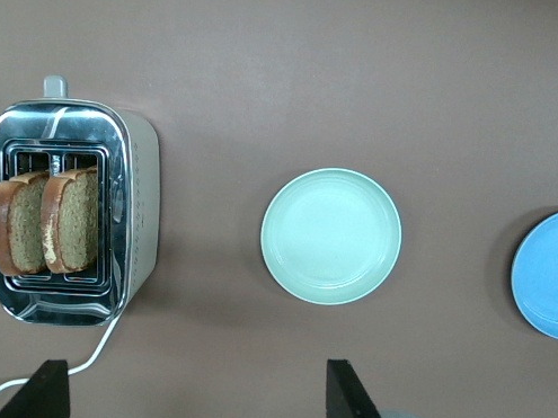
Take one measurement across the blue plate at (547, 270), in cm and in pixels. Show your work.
True span ≈ 17.2 cm
Edge pixels: (547, 218), (547, 335)
Span in pixels = 335 - 218 = 117 px
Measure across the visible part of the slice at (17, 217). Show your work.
True span ≈ 10.1 cm
Edge pixels: (16, 274), (19, 175)
Span in pixels = √((19 - 16)² + (274 - 175)²) = 99 px
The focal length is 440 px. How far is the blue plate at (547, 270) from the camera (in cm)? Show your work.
Distance = focal length × true span / span in pixels = 440 × 17.2 / 117 = 64.7 cm
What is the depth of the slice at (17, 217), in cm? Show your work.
Distance = focal length × true span / span in pixels = 440 × 10.1 / 99 = 44.9 cm
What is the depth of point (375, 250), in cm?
63.5
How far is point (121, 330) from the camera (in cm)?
67.4
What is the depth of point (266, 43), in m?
0.61
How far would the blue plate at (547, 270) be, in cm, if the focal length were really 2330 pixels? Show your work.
Distance = focal length × true span / span in pixels = 2330 × 17.2 / 117 = 342.5 cm
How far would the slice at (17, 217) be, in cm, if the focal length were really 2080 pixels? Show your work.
Distance = focal length × true span / span in pixels = 2080 × 10.1 / 99 = 212.2 cm
